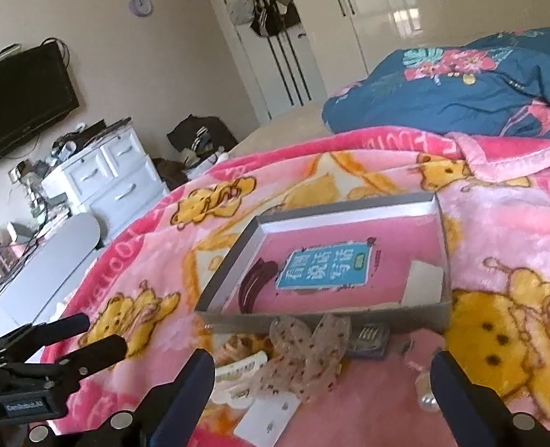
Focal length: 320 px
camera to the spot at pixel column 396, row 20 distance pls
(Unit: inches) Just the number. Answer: 82.8
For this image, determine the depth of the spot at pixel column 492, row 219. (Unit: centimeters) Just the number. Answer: 35.9
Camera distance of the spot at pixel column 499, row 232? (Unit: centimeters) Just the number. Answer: 34.0
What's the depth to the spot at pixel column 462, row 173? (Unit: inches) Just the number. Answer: 19.2
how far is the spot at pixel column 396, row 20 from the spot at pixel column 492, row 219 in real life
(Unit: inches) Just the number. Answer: 98.2
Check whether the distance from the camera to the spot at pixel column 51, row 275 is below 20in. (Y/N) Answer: N.
